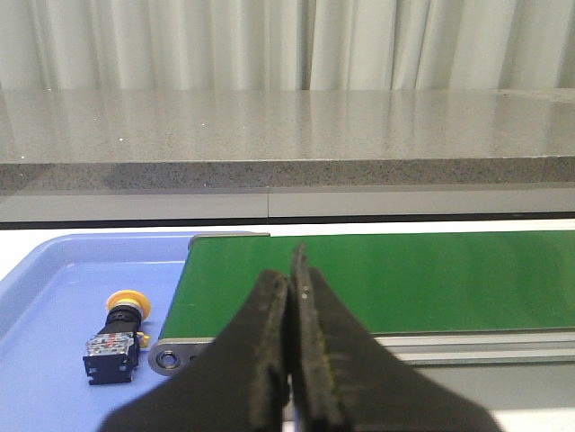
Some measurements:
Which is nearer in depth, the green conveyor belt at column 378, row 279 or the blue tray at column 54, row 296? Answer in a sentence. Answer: The green conveyor belt sits closer.
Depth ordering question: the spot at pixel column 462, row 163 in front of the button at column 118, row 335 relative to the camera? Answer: Nope
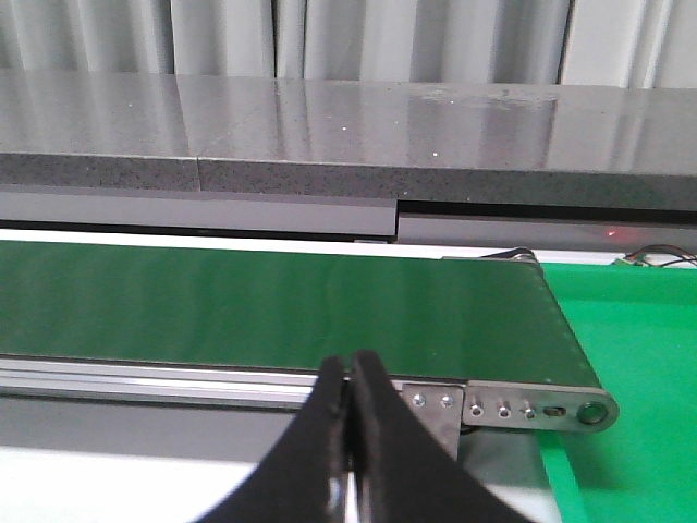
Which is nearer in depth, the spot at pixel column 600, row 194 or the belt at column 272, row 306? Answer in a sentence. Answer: The belt at column 272, row 306 sits closer.
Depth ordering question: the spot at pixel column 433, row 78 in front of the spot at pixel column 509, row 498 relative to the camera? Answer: Nope
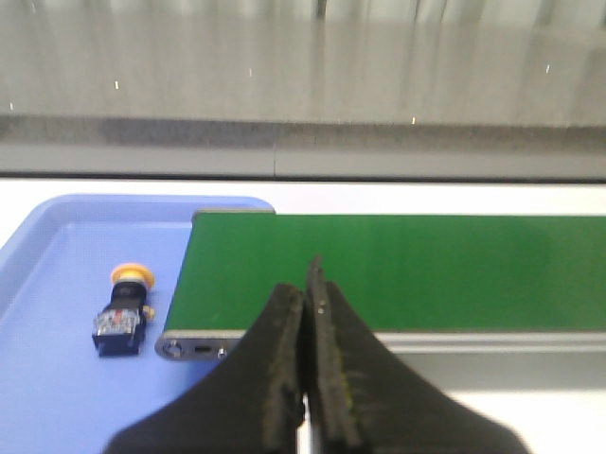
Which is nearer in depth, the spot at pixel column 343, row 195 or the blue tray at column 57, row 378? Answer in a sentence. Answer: The blue tray at column 57, row 378 sits closer.
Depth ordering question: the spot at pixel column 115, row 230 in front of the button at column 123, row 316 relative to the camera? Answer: Nope
